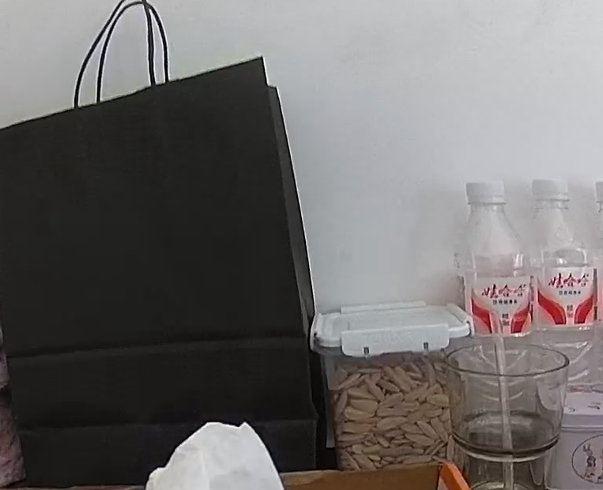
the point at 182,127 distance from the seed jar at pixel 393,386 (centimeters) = 24
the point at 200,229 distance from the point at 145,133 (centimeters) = 9
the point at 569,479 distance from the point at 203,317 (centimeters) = 30
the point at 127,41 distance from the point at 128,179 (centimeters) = 18
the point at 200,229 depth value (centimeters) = 43
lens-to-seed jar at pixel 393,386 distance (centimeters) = 42
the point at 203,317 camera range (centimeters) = 43
